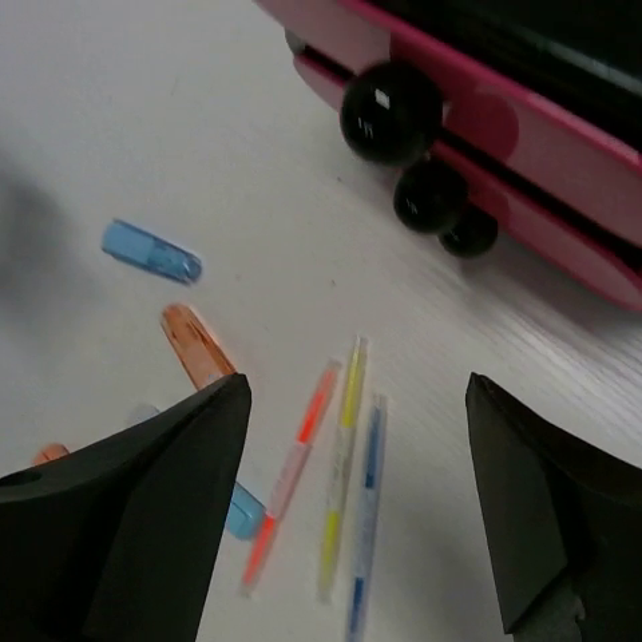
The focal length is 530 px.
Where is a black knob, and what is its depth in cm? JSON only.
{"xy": [389, 117], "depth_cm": 14.9}
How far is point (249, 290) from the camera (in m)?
0.34
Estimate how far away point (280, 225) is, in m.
0.34
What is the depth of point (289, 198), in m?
0.34
